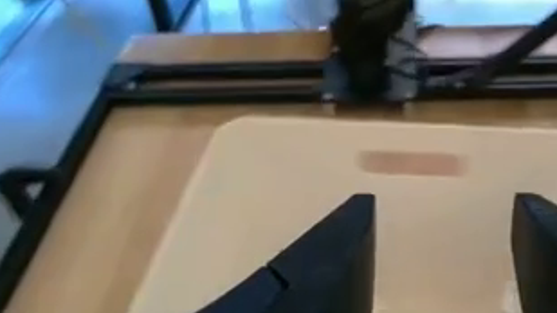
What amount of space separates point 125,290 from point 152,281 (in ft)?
0.987

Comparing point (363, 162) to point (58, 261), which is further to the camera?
point (58, 261)

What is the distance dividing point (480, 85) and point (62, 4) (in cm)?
271.5

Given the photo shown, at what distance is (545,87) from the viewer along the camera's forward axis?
727mm

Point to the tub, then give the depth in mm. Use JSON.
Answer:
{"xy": [242, 177], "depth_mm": 482}

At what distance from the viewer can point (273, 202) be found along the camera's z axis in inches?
20.59

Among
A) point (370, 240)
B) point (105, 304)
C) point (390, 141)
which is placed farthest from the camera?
point (105, 304)

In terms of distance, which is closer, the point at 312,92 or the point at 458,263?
the point at 458,263

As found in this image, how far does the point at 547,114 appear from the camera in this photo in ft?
2.337

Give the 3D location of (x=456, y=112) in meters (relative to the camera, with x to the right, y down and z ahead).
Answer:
(0.235, -0.058, 0.742)

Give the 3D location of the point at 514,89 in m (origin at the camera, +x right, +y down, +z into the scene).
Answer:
(0.313, -0.089, 0.734)

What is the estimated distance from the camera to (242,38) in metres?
0.934

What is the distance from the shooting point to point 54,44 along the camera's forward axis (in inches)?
108.60

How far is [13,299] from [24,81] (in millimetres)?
2110

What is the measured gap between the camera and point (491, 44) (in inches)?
31.97

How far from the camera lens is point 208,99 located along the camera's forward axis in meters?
0.833

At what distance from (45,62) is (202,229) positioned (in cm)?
246.5

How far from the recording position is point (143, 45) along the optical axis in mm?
961
